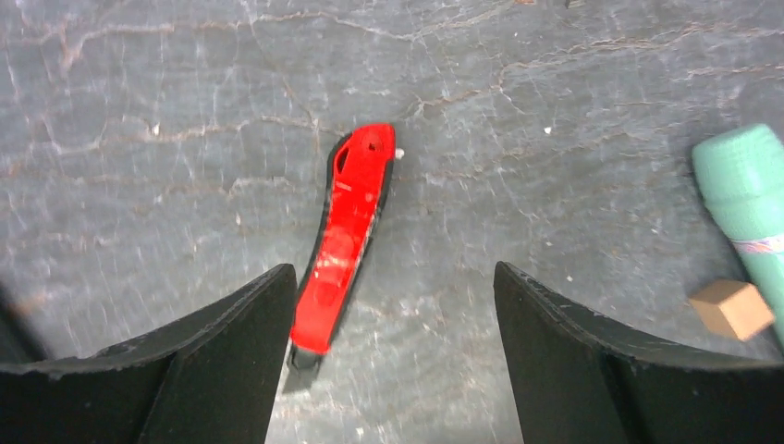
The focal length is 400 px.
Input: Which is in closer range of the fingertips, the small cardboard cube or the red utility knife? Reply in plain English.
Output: Pretty sure it's the red utility knife.
